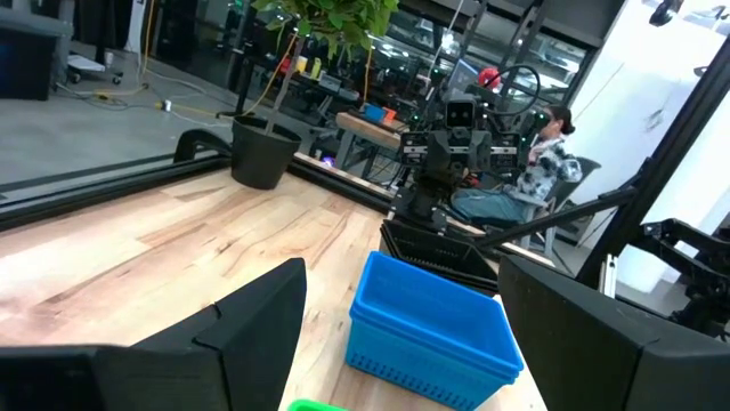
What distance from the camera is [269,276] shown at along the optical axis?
9.0cm

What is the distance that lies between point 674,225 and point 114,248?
0.930 metres

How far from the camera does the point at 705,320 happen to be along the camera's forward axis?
72.2 centimetres

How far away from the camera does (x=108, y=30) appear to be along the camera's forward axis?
3.539m

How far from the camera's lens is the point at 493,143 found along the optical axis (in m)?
0.597

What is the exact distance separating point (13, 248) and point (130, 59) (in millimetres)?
5038

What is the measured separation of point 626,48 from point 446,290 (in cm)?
522.8

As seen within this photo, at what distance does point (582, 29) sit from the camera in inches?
178.83

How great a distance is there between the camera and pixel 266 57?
4105 millimetres

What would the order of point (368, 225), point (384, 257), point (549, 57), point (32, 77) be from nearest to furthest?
point (384, 257) < point (368, 225) < point (32, 77) < point (549, 57)

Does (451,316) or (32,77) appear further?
(32,77)

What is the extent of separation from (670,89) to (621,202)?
4637mm

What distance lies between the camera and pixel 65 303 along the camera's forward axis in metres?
0.281

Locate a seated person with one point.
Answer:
[551,160]

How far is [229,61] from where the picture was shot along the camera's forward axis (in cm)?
448.5

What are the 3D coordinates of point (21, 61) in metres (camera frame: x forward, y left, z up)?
(2.491, 2.363, 1.006)

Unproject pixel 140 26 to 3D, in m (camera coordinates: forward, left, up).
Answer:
(4.131, 2.576, 2.061)
